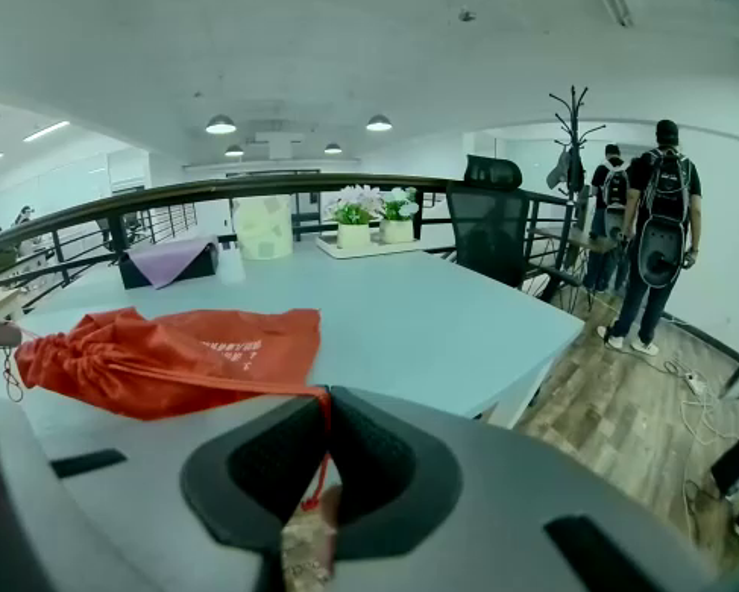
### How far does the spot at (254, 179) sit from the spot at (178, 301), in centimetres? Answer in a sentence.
In the real scene, the spot at (178, 301) and the spot at (254, 179) are separated by 59.4 centimetres, point to point.

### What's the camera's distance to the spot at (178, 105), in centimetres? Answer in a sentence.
The camera is separated from the spot at (178, 105) by 243.9 centimetres.

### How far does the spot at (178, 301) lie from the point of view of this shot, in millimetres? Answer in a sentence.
The camera is separated from the spot at (178, 301) by 366 millimetres.

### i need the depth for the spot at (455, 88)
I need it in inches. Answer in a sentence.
Looking through the camera, the spot at (455, 88) is about 114.9 inches away.

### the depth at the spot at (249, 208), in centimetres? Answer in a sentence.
In this image, the depth of the spot at (249, 208) is roughly 54.9 centimetres.

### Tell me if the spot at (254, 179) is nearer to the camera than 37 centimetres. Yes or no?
no

